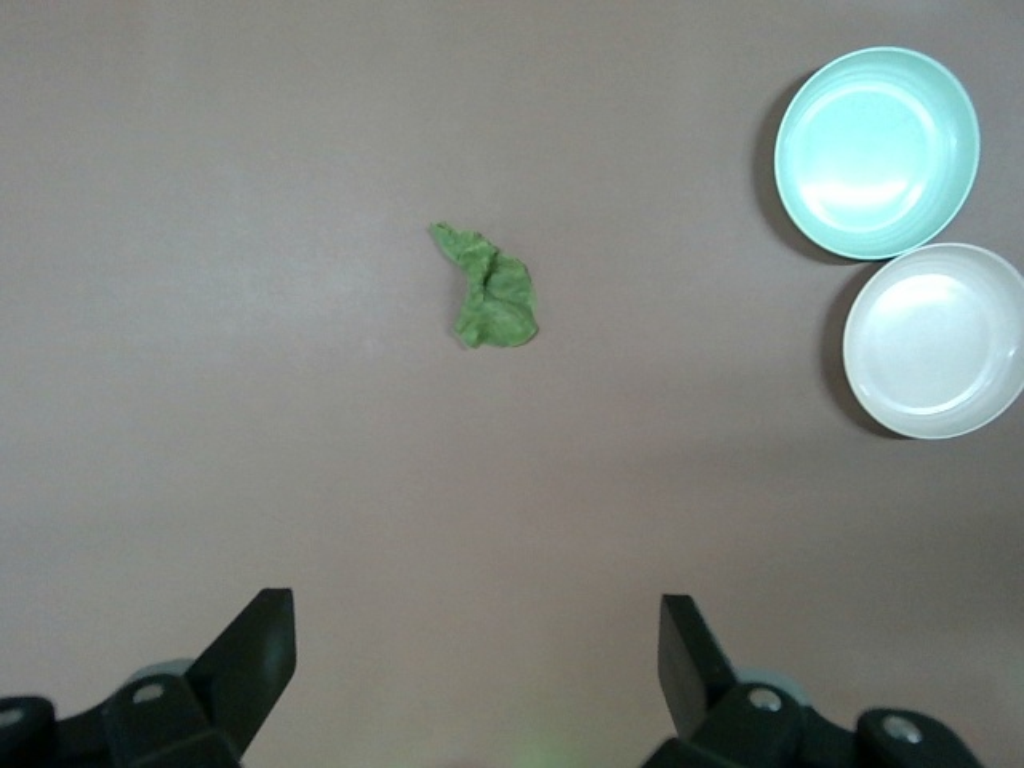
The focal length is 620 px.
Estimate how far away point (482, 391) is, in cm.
65.2
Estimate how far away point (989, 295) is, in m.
0.63
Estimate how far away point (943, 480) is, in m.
0.66
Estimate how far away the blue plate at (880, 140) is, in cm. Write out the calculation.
Physical span ≈ 19.9 cm
Opposite edges: (877, 48), (877, 258)
Span in the image = 258 − 48 = 210 px
Distance from the camera = focal length × physical span ÷ span in the image = 620 × 19.9 ÷ 210 = 58.8 cm
